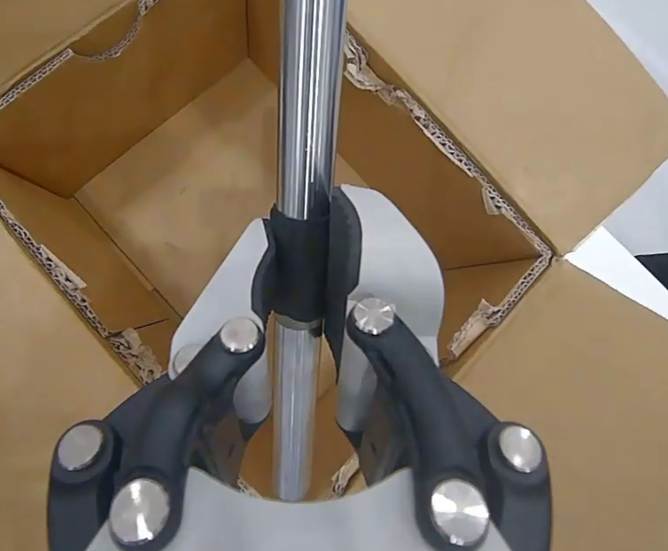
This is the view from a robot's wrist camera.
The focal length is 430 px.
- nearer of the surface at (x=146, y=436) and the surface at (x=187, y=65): The surface at (x=146, y=436)
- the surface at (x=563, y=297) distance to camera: 271 millimetres
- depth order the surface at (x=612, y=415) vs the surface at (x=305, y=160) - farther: The surface at (x=612, y=415)
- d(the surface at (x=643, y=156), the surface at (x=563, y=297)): 112 millimetres
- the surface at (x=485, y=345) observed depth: 266 millimetres
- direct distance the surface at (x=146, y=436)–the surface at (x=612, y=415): 261 millimetres
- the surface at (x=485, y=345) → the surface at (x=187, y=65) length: 310 millimetres
